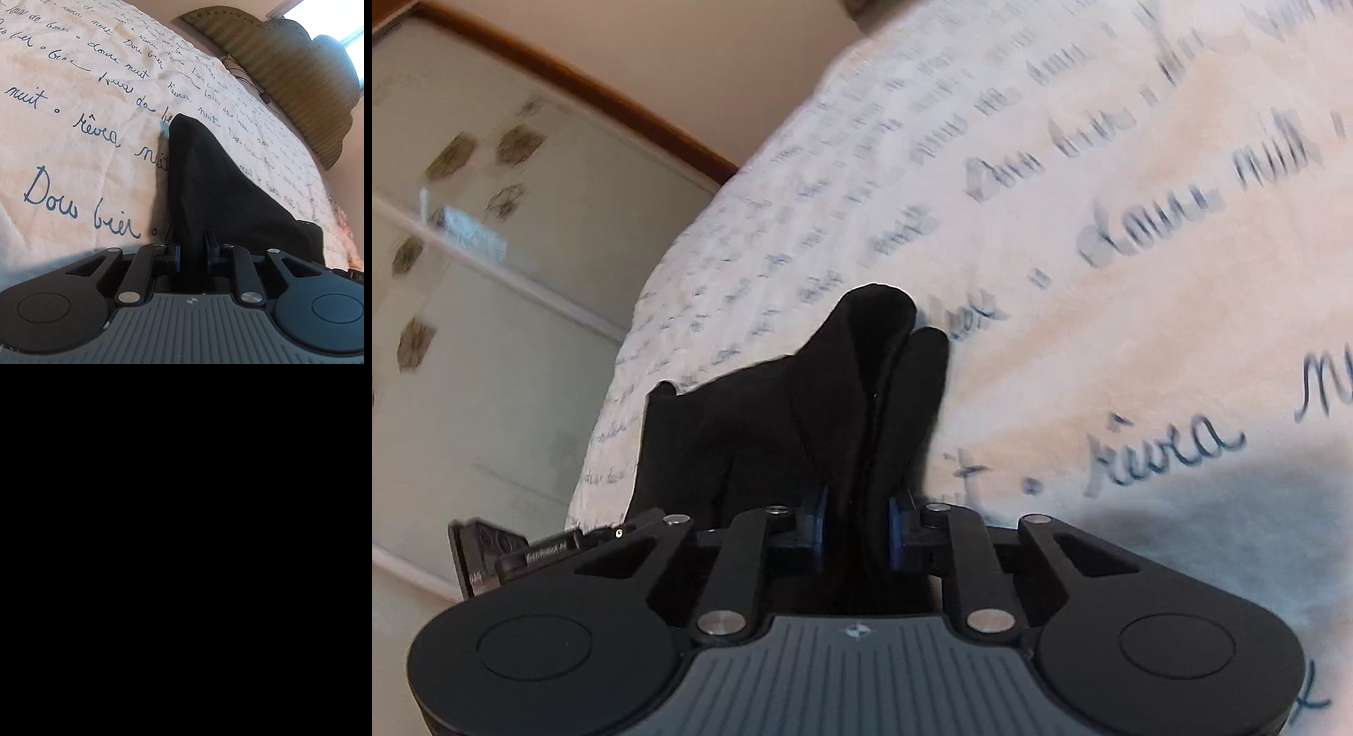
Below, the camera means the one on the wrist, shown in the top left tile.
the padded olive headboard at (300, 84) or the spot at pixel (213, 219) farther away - the padded olive headboard at (300, 84)
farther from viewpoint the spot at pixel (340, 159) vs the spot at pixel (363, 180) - the spot at pixel (340, 159)
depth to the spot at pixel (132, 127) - 17.1 cm
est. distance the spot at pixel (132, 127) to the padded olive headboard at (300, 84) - 151.0 cm
